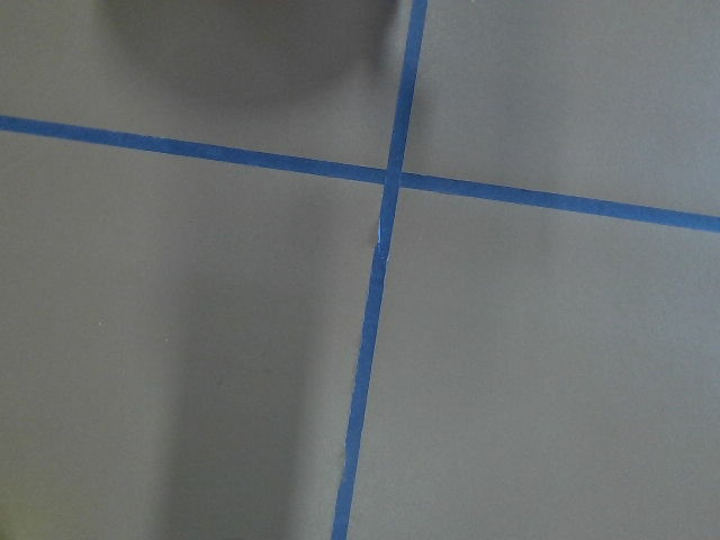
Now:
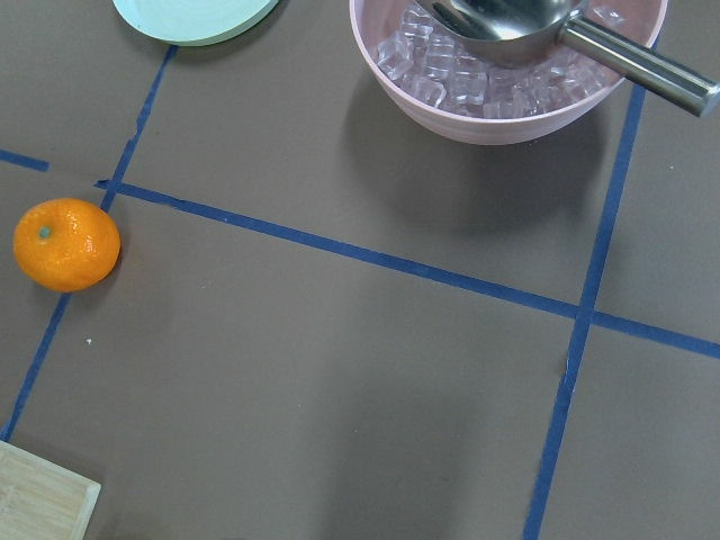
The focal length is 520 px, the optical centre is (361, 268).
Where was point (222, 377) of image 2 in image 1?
[6, 308]
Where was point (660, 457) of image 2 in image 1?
[476, 311]
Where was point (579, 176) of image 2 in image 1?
[376, 20]
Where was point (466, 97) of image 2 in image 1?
out of view
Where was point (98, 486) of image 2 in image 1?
out of view
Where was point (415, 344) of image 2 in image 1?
[218, 237]
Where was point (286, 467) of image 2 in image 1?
[98, 390]
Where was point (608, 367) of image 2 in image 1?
[420, 230]
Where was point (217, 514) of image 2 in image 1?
[32, 452]
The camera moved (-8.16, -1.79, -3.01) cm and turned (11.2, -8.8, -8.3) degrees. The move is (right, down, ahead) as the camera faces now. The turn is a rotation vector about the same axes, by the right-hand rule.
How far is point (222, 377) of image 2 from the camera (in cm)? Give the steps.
Match in image 1: (6, 308)
Lens distortion: small
With the camera's turn undone = (6, 308) rotated by (-11.2, 8.8, 8.3) degrees = (97, 361)
Parallax in x = 97 - 222 = -125 px
Pixels from centre = 97 - 361 = -264 px
Depth = (focal length · move right - pixels from centre · move ahead) / parallax = (520 · (-8.16) - (-264) · (-3.01)) / (-125) = (-4243.2 - 794.64) / (-125) = -5037.84 / (-125) = 40.3 cm
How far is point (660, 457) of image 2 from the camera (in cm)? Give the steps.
Match in image 1: (476, 311)
Lens distortion: small
With the camera's turn undone = (476, 311) rotated by (-11.2, 8.8, 8.3) degrees = (554, 445)
Parallax in x = 554 - 660 = -106 px
Pixels from centre = 554 - 361 = 193 px
Depth = (focal length · move right - pixels from centre · move ahead) / parallax = (520 · (-8.16) - 193 · (-3.01)) / (-106) = (-4243.2 - (-580.93)) / (-106) = -3662.27 / (-106) = 34.5 cm
